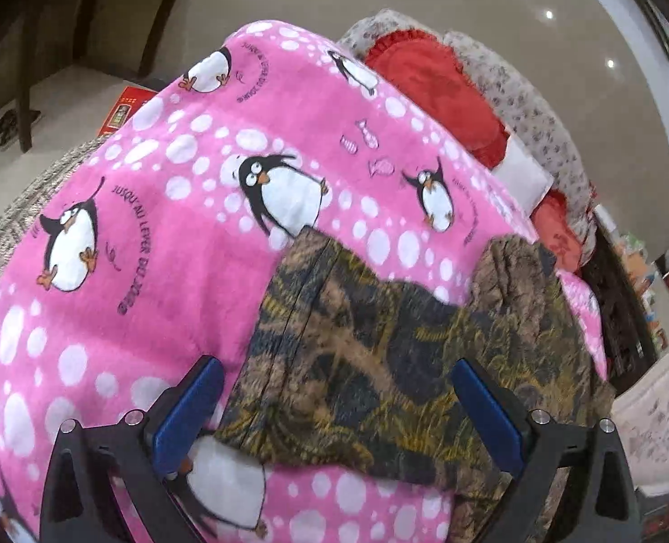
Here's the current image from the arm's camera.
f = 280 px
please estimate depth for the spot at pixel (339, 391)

0.11 m

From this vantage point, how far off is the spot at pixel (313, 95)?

0.16 m

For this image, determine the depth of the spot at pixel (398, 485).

0.10 m

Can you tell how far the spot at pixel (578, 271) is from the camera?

0.72 m

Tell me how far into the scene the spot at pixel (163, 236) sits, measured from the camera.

0.10 m

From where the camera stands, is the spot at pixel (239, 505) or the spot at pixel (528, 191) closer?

The spot at pixel (239, 505)

